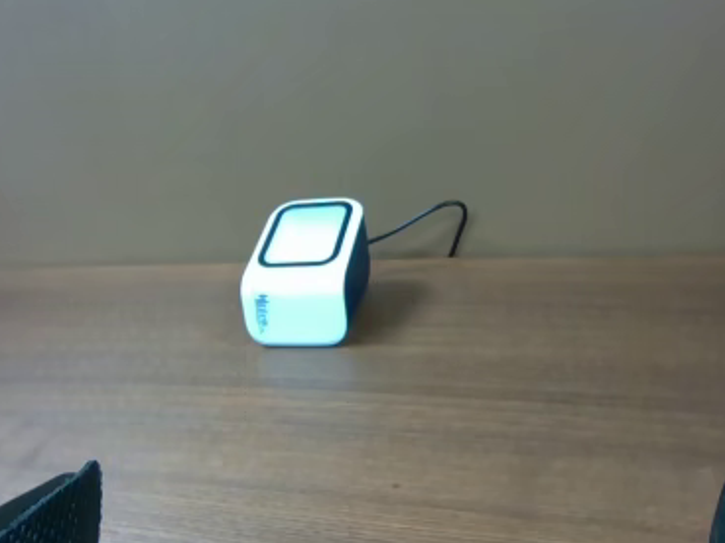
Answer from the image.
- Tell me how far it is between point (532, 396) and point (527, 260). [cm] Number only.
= 21.9
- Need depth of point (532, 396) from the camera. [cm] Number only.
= 42.0
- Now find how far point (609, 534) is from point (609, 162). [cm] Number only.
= 35.7
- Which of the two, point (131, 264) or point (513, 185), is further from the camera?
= point (131, 264)
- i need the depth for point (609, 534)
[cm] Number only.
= 31.0
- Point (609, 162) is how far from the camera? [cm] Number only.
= 56.4
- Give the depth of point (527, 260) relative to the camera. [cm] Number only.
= 61.2
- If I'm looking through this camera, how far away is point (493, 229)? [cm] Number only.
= 62.6
